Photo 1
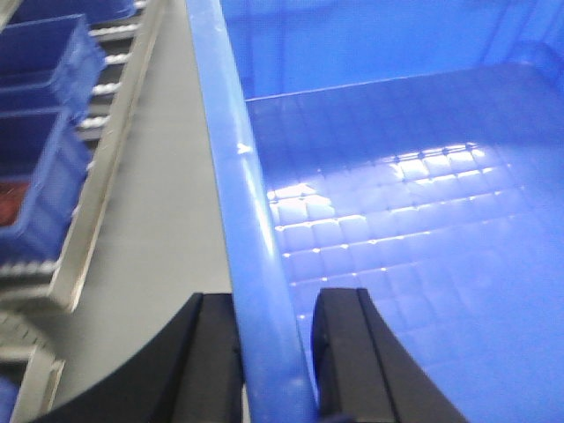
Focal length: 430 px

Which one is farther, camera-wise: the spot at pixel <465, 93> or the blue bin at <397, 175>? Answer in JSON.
{"result": "spot at pixel <465, 93>"}
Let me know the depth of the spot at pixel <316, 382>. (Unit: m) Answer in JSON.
{"result_m": 0.098}
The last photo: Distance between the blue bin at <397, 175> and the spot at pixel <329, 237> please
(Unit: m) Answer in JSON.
{"result_m": 0.075}
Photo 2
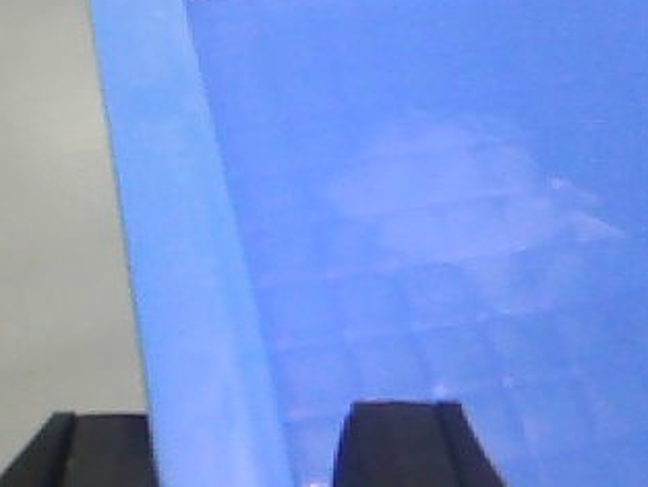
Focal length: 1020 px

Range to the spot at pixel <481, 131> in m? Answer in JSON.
{"result_m": 0.345}
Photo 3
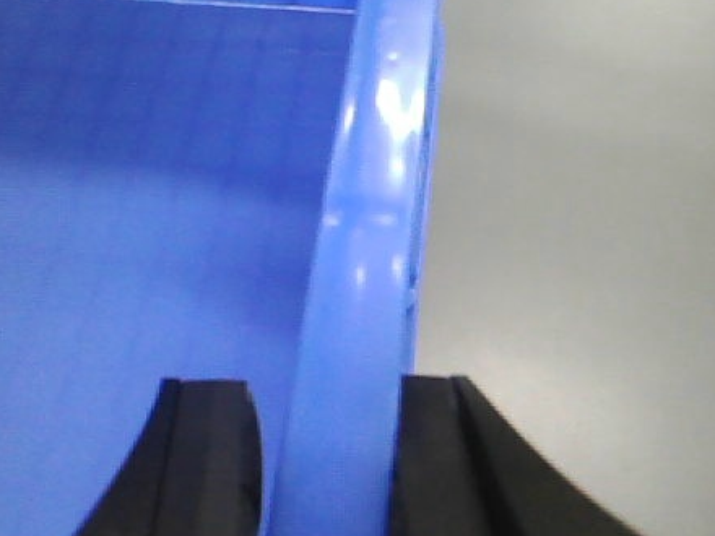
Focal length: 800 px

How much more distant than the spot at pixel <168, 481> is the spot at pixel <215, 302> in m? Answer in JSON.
{"result_m": 0.200}
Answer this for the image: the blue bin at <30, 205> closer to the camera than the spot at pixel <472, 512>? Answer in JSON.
{"result": false}
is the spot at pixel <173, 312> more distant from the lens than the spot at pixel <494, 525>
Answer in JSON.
{"result": true}
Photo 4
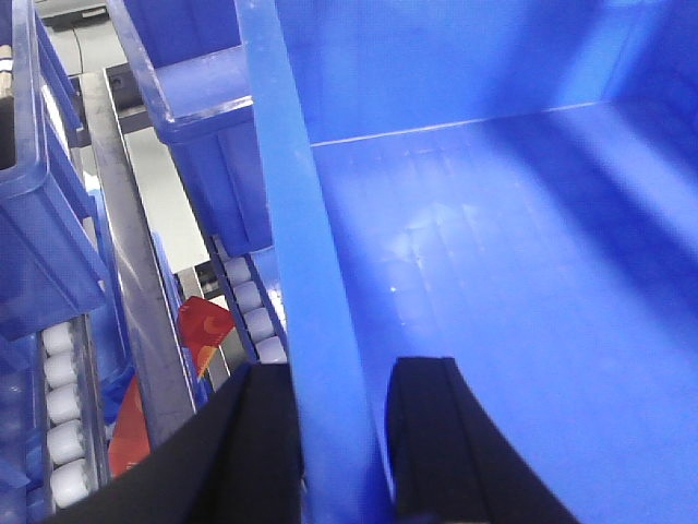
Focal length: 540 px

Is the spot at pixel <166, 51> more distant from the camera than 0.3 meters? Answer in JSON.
{"result": true}
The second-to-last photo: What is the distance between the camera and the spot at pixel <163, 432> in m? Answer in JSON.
{"result_m": 0.102}
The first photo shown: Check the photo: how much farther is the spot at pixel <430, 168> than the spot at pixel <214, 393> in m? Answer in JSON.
{"result_m": 0.242}
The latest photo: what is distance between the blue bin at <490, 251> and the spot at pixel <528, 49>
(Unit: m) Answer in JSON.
{"result_m": 0.148}
